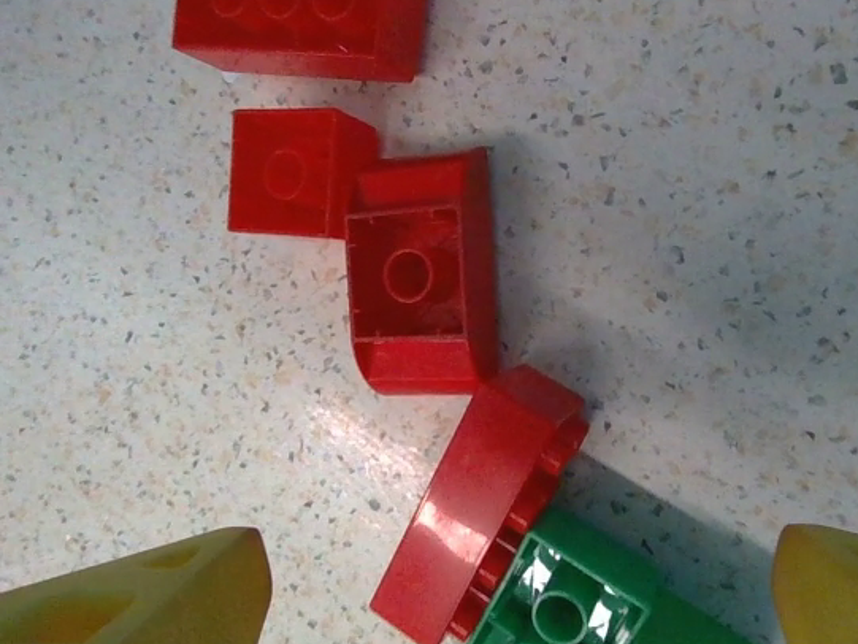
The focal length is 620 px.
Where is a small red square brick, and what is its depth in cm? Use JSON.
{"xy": [294, 170], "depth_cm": 15.7}
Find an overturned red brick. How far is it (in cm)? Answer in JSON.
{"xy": [416, 276], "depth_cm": 15.2}
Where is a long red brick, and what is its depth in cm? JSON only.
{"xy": [302, 3], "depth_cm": 15.2}
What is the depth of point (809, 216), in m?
0.140
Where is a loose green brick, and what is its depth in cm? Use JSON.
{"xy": [557, 630], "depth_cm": 14.1}
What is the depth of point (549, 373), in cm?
16.1
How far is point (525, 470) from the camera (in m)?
0.132
